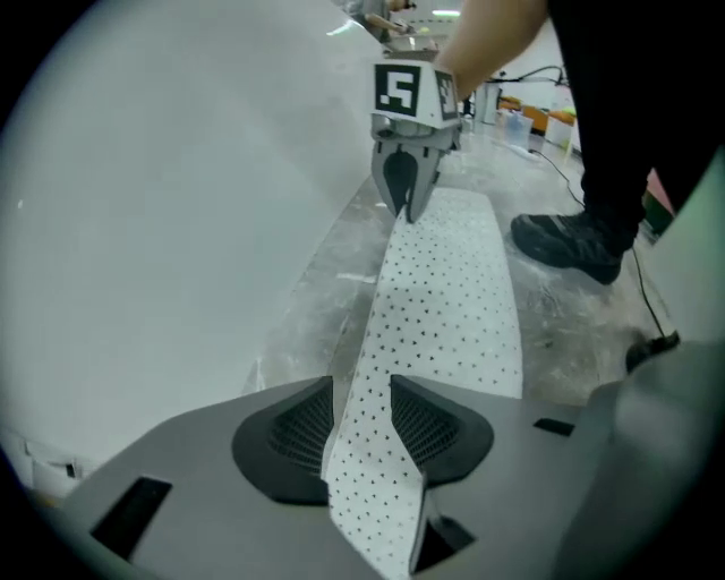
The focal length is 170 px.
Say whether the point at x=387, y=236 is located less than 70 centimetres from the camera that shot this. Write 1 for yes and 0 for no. 1
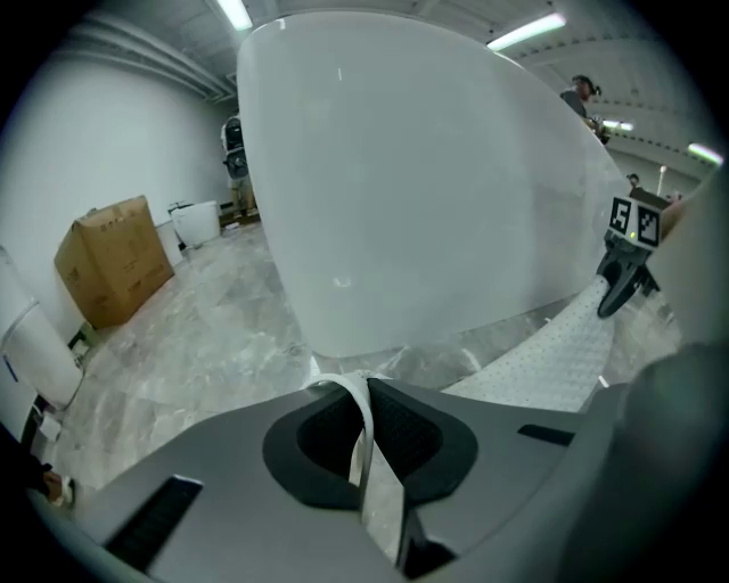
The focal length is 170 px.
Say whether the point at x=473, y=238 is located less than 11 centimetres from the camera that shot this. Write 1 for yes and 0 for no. 0
